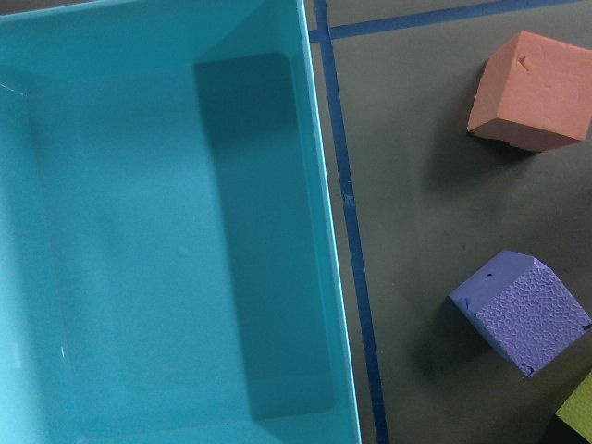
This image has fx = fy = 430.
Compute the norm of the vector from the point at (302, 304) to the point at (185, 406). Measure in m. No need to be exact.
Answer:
0.13 m
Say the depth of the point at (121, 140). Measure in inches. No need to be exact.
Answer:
14 in
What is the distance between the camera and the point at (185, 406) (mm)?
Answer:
365 mm
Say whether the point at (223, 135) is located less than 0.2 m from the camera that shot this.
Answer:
no
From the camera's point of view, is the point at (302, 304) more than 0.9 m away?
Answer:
no
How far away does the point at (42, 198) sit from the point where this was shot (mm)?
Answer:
356 mm
